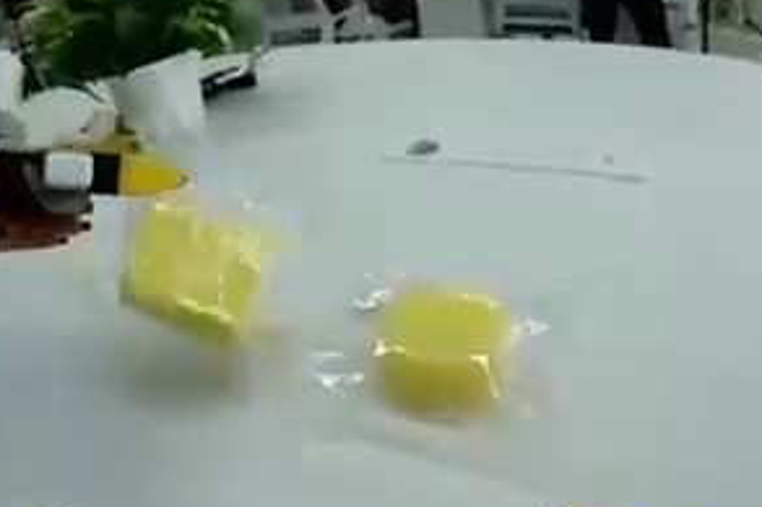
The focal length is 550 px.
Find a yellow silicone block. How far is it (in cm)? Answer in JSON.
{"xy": [443, 339], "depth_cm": 31.0}
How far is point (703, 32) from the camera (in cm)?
252.5
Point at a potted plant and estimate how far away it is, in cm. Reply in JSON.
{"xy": [131, 27], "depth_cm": 67.1}
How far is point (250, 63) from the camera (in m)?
1.048
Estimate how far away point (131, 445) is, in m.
0.337
